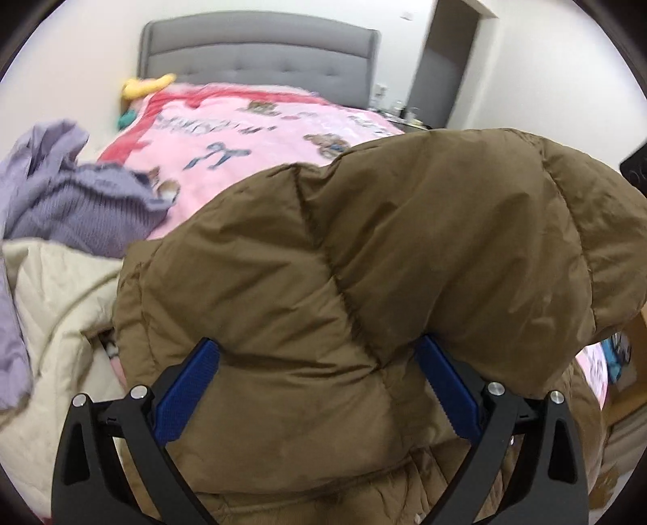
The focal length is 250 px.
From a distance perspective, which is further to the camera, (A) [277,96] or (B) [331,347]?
(A) [277,96]

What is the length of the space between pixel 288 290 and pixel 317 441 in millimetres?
70

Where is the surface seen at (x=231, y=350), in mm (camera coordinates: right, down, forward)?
(-41, 35, 107)

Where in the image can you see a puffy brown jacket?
[364,263]

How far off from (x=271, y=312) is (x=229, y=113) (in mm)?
1004

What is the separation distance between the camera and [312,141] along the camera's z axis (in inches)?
25.89

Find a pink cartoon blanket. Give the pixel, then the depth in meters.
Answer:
(251, 133), 0.633 meters

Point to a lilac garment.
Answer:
(73, 202)

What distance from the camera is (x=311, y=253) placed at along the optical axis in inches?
4.30

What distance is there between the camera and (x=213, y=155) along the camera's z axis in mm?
497

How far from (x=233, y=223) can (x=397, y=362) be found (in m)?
0.097

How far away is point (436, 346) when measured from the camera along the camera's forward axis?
9.3 centimetres

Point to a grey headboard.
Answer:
(259, 53)

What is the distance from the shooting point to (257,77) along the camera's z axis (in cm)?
108.3

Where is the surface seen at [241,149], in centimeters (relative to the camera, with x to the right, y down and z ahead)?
(-19.7, -31.2, 54.1)

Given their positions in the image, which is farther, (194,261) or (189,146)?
(189,146)

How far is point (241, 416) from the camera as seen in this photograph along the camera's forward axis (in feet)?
0.316

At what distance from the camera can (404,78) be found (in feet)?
4.806

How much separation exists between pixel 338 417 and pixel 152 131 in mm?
936

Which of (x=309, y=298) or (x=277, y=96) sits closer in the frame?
(x=309, y=298)

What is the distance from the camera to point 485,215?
7.5 cm
